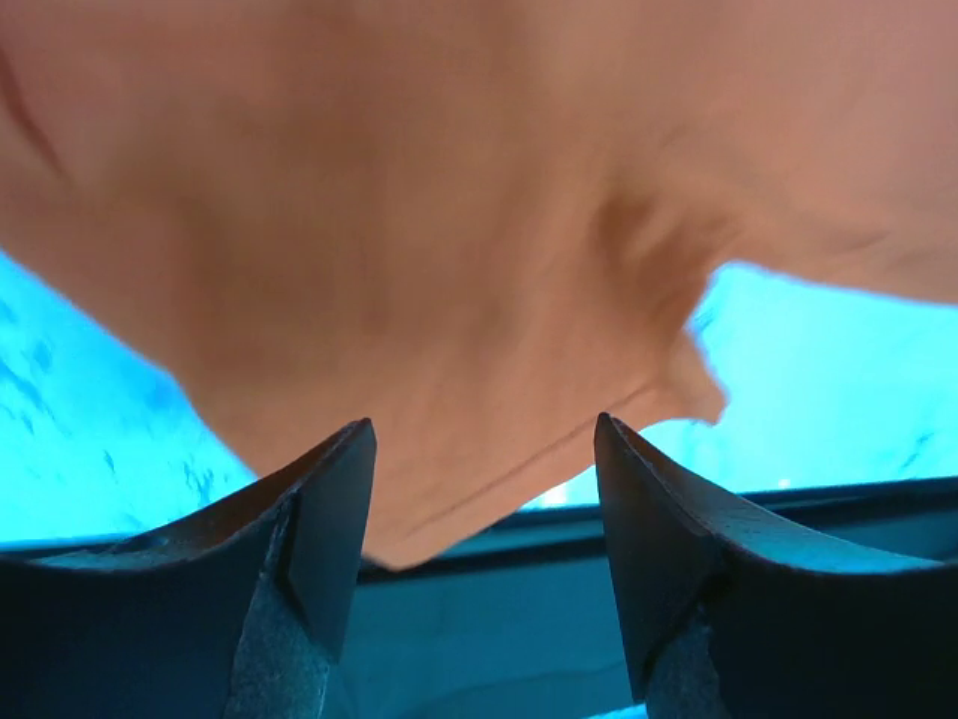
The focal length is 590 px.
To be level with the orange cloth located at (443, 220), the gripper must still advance 2 inches.
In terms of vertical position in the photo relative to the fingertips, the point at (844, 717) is further down.
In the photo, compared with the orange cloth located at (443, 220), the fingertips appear lower.
